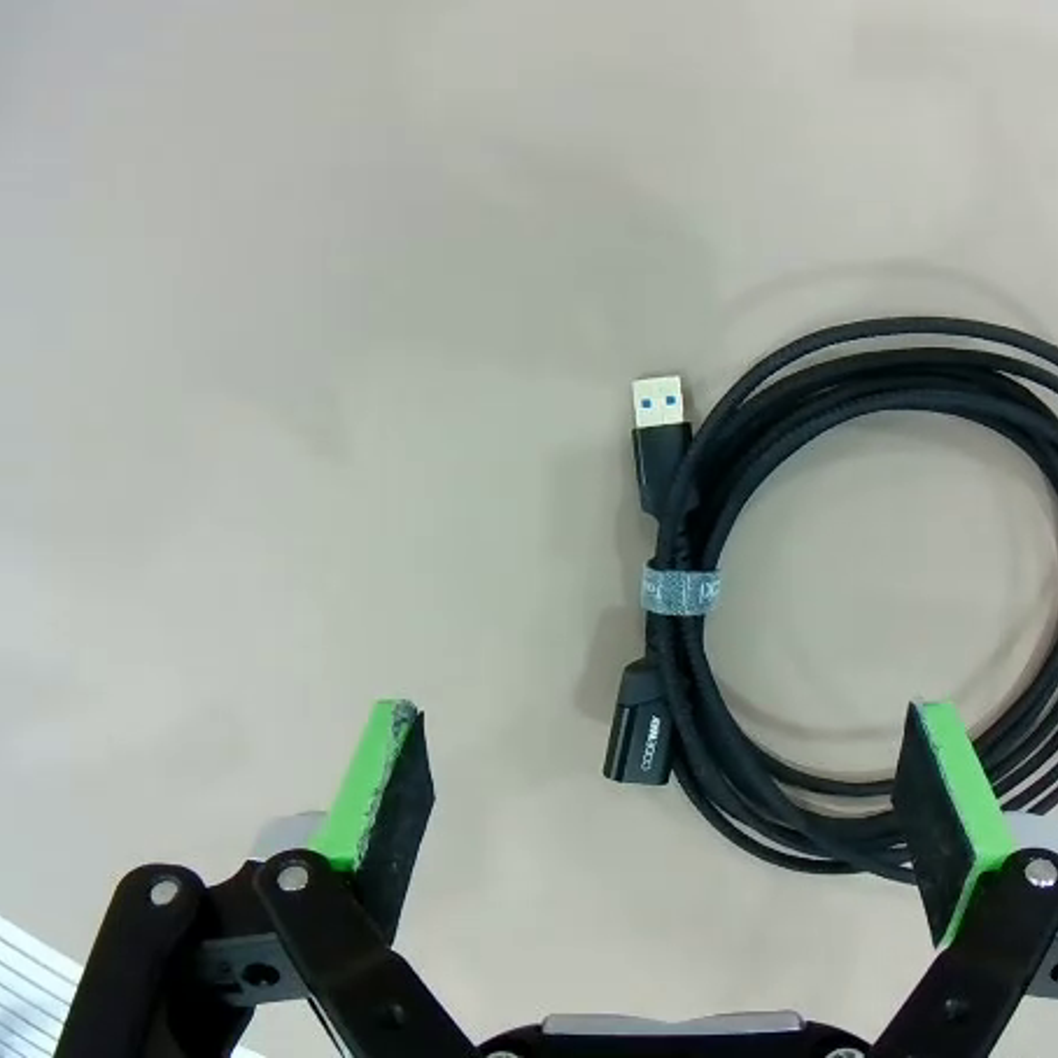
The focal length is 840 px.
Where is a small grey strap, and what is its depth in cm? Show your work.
Position in the image: (667, 590)
Edge pixels: (641, 588), (717, 596)
Apparent size = √((717 - 641)² + (596 - 588)²) = 76 px
Actual size ≈ 1.9 cm
Distance from the camera = focal length · actual size / apparent size = 840 · 1.9 / 76 = 21.0 cm
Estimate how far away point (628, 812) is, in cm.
23.7
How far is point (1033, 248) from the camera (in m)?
0.207
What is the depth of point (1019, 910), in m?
0.085
